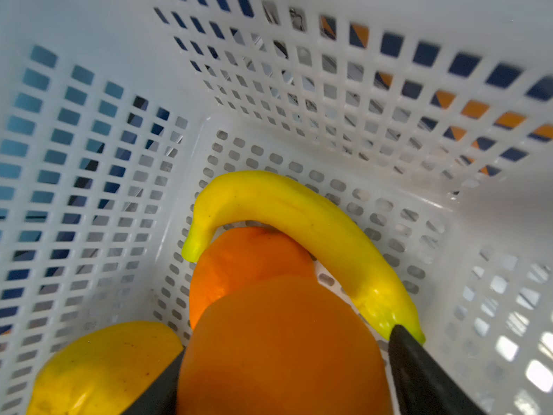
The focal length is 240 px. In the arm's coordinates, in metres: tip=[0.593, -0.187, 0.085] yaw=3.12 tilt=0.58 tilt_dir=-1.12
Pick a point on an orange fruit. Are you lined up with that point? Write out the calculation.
Orange fruit: at (249, 255)
Where the gripper would land: (328, 288)
Gap right in the picture ≈ -0.034 m
Gap up in the picture ≈ 0.026 m
Picture right, in the arm's axes = (cos(yaw), sin(yaw)) = (cos(3.12), sin(3.12)) = (-1.000, 0.022)
Picture up, in the arm's axes = (-sin(yaw), cos(yaw)) = (-0.022, -1.000)
Move = gap right · picture right + gap up · picture up = -0.034 · (-1.000, 0.022) + 0.026 · (-0.022, -1.000) = (0.033, -0.027) m
New position = tip + move = (0.593, -0.187) + (0.033, -0.027) = (0.626, -0.214) m
Distance to move = √(0.033² + (-0.027)²) = 0.043 m
Lined up (within 0.02 m)? 0.043 ≥ 0.02, so no
